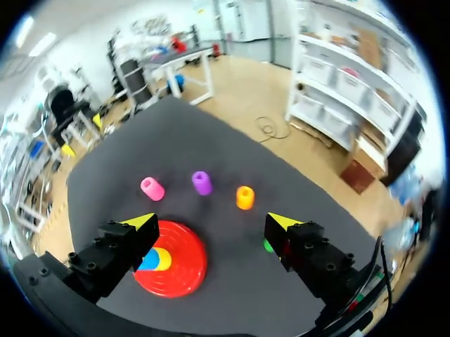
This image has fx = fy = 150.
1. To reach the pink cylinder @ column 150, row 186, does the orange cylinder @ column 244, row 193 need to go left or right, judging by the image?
left
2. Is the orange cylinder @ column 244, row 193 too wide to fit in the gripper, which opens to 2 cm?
yes
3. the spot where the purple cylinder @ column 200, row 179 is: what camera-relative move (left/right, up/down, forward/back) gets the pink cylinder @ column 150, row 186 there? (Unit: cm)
right 11.1 cm, up 1.7 cm, forward 0.3 cm
